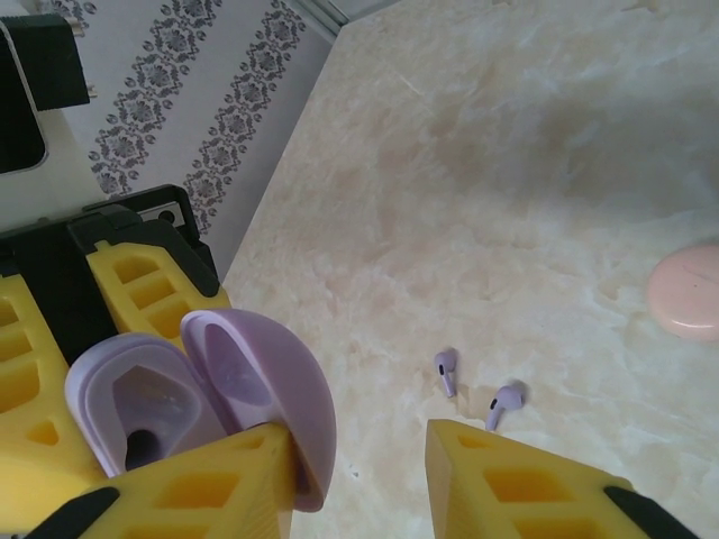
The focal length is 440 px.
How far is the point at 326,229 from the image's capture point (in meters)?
0.53

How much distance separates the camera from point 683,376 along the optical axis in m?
0.22

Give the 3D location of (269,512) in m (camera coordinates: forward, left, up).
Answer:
(0.070, 0.014, -0.038)

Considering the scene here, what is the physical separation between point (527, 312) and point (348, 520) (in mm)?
215

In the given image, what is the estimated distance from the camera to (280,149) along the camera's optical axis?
794 mm

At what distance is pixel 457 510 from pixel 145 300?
9.1 centimetres

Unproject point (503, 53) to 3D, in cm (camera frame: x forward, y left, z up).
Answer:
(41.2, -13.5, 20.8)

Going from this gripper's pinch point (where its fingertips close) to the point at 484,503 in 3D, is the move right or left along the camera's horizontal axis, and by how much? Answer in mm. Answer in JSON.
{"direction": "right", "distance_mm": 16}

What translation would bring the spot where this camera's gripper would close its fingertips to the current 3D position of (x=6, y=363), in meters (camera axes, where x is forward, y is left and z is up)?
(0.002, 0.078, 0.016)

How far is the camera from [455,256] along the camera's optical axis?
366mm

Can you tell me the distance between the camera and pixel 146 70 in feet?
2.14

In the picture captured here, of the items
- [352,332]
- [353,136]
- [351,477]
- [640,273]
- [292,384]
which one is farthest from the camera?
[353,136]

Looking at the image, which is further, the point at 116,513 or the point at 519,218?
the point at 519,218

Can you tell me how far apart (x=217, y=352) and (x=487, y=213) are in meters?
0.31

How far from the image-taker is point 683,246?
0.24 metres

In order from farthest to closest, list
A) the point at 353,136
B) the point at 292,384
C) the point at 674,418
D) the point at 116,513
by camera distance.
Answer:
the point at 353,136
the point at 674,418
the point at 292,384
the point at 116,513

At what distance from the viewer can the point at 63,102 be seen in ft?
0.42

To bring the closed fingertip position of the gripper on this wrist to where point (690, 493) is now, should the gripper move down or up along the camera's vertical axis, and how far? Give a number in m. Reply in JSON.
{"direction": "down", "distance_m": 0.068}

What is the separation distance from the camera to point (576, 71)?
0.34 meters

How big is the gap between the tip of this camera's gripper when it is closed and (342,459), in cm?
31.1

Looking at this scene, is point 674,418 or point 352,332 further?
point 352,332

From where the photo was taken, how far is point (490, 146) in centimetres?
38.2

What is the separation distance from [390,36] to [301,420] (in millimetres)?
619

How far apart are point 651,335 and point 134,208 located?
261 mm

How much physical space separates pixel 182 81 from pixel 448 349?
0.60 meters

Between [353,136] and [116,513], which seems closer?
[116,513]

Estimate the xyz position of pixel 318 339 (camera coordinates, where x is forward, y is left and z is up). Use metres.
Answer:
(0.465, 0.043, -0.069)
